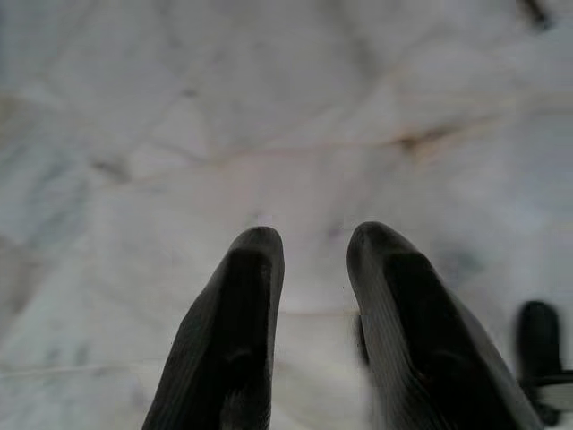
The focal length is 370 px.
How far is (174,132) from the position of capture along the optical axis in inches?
31.95

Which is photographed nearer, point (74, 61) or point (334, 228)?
point (334, 228)

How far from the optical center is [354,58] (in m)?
0.791

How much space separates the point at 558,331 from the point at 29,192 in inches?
43.98

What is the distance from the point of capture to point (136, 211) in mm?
808

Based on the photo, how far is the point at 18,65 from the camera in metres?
0.887

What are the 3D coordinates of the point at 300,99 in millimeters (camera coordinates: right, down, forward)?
(26, -251, 792)

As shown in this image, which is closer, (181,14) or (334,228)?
(334,228)

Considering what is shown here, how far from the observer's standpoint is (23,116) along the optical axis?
2.863ft

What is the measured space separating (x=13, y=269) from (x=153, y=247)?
35.3 centimetres

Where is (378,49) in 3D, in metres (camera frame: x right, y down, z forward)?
(0.196, -0.361, 0.790)

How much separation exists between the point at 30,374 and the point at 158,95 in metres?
0.694

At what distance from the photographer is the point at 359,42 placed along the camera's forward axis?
793 millimetres

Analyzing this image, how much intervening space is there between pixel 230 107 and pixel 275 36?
0.189 metres

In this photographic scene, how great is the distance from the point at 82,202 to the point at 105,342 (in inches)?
12.55

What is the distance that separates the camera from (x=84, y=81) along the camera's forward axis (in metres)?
0.851

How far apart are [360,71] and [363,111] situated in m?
0.091

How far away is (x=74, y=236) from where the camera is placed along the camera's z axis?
824mm

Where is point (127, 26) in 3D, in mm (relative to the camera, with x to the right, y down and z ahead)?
(-375, -441, 845)

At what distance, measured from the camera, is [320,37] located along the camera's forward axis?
799mm

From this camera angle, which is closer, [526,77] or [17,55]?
[526,77]
